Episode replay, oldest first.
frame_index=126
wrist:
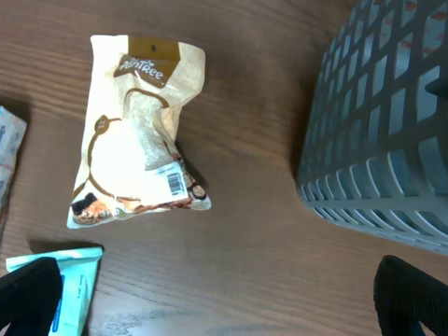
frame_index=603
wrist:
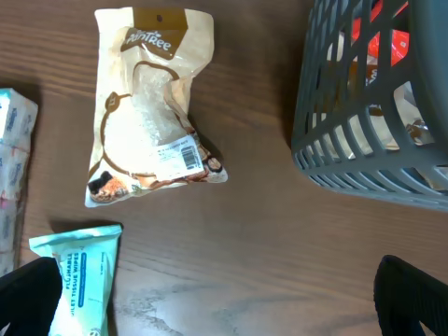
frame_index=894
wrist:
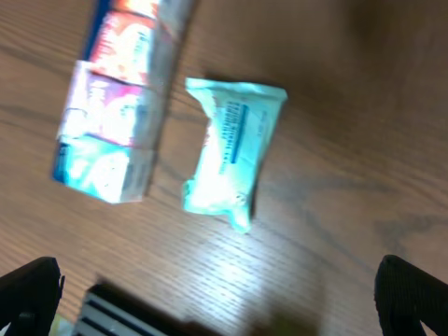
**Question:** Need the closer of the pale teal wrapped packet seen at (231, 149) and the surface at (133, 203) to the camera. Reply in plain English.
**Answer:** The pale teal wrapped packet seen at (231, 149), by the look of it.

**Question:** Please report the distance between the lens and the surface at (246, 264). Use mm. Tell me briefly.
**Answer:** 292mm.

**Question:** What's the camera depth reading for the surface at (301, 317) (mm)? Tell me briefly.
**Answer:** Looks like 284mm.

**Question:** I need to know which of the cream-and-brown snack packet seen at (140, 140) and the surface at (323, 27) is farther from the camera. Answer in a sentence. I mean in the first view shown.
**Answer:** The surface at (323, 27) is farther.

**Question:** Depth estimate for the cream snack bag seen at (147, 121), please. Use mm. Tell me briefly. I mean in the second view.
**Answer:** Approximately 323mm.

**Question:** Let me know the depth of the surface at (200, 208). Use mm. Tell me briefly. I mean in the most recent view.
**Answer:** Estimated at 265mm.

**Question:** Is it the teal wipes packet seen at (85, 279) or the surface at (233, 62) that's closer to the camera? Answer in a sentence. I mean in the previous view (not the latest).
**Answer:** It's the teal wipes packet seen at (85, 279).

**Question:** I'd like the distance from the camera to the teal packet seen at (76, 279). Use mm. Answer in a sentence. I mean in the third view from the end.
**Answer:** The camera is 290mm from the teal packet seen at (76, 279).

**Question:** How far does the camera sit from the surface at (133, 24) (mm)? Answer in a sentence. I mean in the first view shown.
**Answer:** Its depth is about 381mm.

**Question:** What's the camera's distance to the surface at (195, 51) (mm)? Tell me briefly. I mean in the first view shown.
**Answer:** Estimated at 319mm.

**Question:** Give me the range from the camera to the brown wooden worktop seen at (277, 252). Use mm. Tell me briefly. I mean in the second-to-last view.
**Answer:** About 346mm from the camera.

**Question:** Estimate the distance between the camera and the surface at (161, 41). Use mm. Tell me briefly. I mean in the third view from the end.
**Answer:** About 340mm from the camera.

